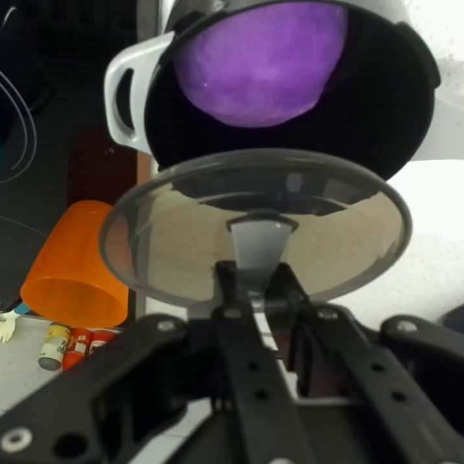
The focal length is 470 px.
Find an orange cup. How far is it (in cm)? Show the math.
Position in the image: (73, 292)
Opposite edges: (74, 203), (74, 326)
Size in pixels = 326 − 203 = 123 px
True size ≈ 9.6 cm
Distance = focal length × true size / size in pixels = 470 × 9.6 / 123 = 36.7 cm
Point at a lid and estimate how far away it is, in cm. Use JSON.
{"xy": [165, 231], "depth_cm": 15.5}
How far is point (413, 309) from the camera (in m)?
0.455
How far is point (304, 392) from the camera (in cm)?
12.7
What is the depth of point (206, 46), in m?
0.195
